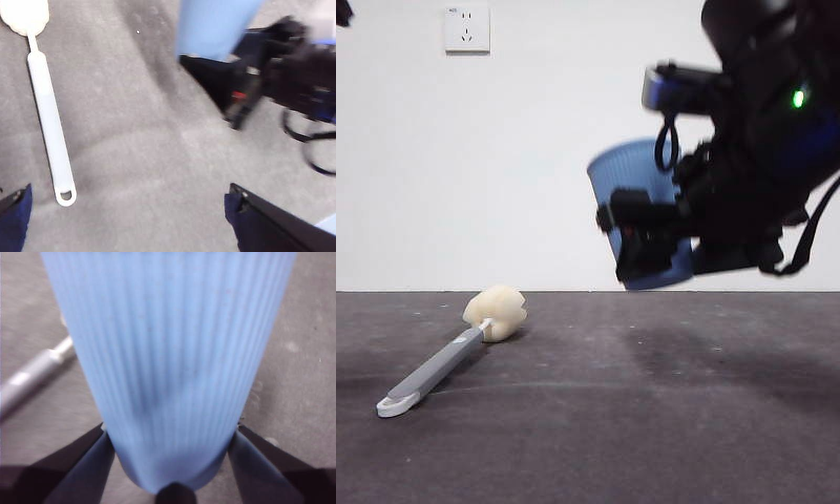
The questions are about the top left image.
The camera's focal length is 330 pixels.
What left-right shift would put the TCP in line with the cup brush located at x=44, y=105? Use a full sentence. Compared with the fingertips, the cup brush located at x=44, y=105 sits off to the side by 8.7 cm to the left.
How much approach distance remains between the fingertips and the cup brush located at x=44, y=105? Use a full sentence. The along-axis distance from the fingertips to the cup brush located at x=44, y=105 works out to 21.0 cm.
